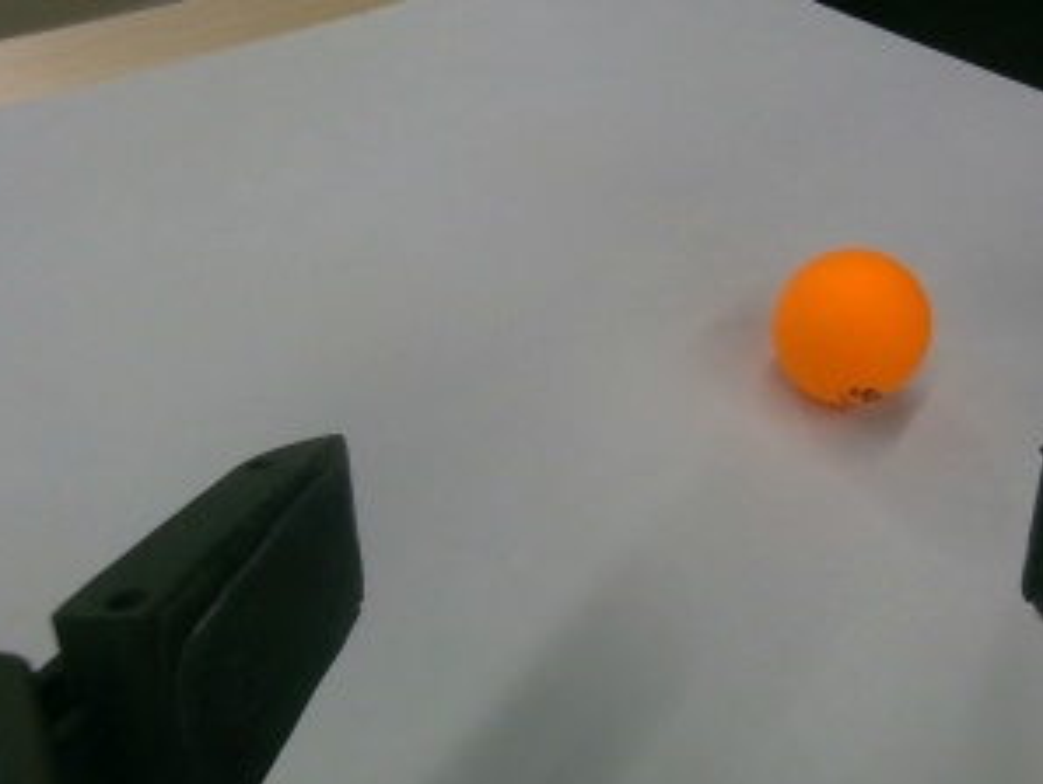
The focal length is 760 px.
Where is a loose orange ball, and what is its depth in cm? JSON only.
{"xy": [852, 327], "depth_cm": 18.0}
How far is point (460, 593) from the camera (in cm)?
15.7
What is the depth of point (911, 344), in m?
0.183
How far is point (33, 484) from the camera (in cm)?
16.3
